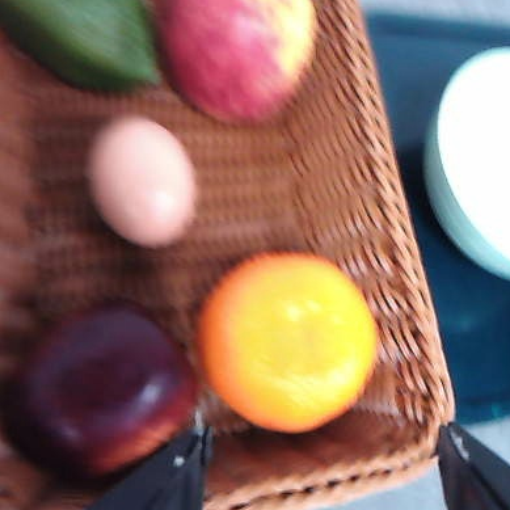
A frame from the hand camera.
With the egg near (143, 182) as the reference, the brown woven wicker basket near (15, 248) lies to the left in the picture.
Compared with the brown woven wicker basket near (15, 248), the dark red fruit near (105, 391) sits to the right in the photo.
